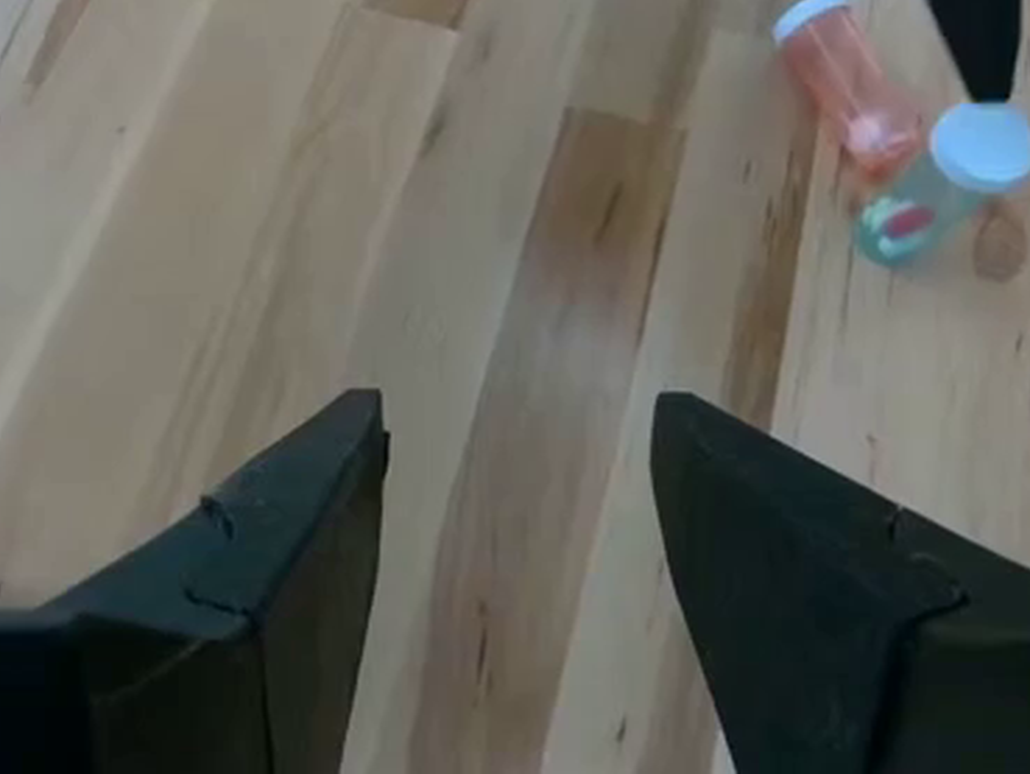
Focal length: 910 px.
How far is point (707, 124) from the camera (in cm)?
31.2
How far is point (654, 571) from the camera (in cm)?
25.6
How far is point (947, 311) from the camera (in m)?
0.288
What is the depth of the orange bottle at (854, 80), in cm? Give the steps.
True span ~ 2.4 cm
Edge pixels: (815, 105), (877, 67)
Span in pixels = sqrt((877 - 815)**2 + (105 - 67)**2) = 73 px
Distance = focal length * true span / span in pixels = 910 * 2.4 / 73 = 29.9 cm
